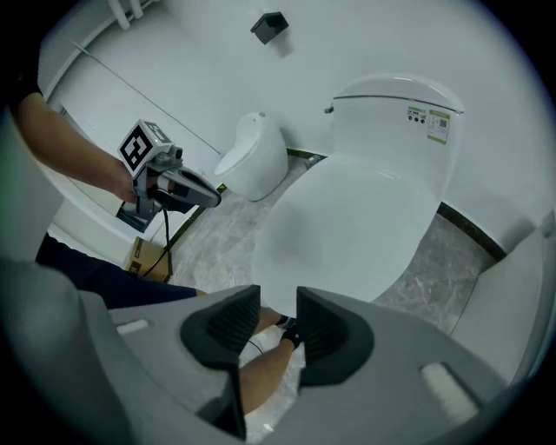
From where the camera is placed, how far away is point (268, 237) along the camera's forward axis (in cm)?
35.6

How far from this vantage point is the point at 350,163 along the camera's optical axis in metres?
0.354

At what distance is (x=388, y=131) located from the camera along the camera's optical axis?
0.844 ft

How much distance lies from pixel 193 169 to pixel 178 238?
3.433ft

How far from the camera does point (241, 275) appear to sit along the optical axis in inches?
34.15

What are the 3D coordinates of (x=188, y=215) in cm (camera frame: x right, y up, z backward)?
(-129.9, 7.1, -163.4)

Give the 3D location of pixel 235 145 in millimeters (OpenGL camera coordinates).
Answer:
(-410, 701, -1087)

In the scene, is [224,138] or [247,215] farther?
[224,138]

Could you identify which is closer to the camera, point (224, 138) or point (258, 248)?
point (258, 248)

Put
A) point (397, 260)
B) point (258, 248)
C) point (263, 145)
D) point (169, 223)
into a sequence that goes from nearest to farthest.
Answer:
point (397, 260) < point (258, 248) < point (263, 145) < point (169, 223)

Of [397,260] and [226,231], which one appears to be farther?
[226,231]

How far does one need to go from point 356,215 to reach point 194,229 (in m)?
1.875

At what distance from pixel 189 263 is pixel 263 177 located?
46.86 inches

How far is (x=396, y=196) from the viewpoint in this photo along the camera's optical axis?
23.6cm

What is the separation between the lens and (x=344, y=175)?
339 mm

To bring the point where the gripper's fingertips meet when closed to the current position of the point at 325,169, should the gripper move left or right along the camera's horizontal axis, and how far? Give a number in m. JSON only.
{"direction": "right", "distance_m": 0.146}

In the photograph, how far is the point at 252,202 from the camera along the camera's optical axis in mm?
1263

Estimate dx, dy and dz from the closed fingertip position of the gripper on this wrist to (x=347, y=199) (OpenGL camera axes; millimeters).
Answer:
(172, 106, -194)

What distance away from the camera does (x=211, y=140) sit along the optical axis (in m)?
1.340

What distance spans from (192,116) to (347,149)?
5.487 feet

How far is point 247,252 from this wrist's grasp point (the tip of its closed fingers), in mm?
898

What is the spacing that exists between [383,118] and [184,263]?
188.4 centimetres

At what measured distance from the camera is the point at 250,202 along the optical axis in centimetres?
127.5

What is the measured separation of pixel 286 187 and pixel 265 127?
0.530 metres

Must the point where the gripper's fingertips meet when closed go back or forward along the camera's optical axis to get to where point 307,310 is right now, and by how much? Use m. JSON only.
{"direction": "back", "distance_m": 0.020}

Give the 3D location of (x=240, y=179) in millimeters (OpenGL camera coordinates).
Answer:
(-310, 324, -973)

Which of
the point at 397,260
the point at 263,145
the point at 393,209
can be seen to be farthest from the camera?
the point at 263,145
